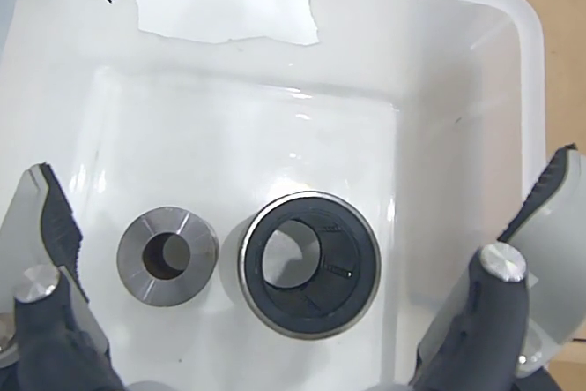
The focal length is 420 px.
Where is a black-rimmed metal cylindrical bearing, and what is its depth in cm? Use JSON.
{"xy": [336, 295], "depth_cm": 15.9}
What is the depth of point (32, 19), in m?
0.17
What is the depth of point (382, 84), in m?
0.22
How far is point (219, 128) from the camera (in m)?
0.23
